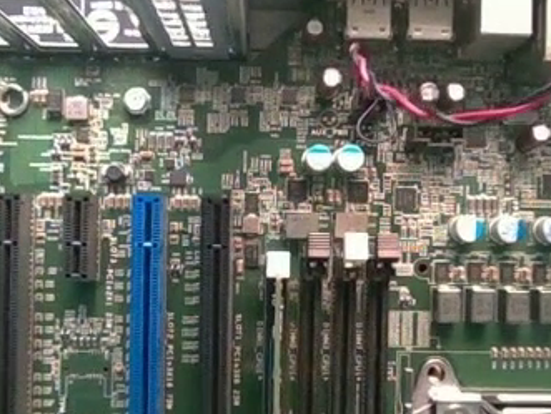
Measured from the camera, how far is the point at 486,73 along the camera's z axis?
0.676ft

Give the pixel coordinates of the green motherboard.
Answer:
(77, 105)

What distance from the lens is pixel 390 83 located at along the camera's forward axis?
204mm

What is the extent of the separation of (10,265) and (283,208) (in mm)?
83

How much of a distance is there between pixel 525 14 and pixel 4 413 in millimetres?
186

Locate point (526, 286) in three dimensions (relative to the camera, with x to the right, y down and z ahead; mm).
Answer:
(78, 25, 203)

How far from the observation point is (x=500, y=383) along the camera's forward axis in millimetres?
202

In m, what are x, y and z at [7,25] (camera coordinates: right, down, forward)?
(-0.073, -0.049, 0.178)

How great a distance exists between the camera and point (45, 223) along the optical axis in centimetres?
20.2

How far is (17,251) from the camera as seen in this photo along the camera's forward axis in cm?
19.1

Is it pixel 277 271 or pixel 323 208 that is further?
pixel 323 208

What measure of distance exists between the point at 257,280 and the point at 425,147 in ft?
0.217

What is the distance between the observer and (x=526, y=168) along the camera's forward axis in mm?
205

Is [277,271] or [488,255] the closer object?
[277,271]

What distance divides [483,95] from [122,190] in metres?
0.116

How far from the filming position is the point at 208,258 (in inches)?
7.68

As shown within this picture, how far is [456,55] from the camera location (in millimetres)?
202
